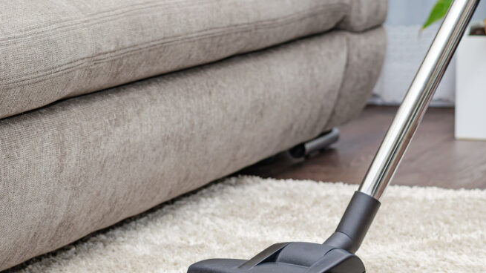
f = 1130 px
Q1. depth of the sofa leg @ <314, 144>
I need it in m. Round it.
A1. Depth: 2.35 metres.

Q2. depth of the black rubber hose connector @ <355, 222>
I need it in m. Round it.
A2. Depth: 1.43 metres.

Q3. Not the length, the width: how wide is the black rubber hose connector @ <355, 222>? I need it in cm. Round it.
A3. About 4 centimetres across.

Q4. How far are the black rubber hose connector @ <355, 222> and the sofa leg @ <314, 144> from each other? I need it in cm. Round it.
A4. Close to 93 centimetres.

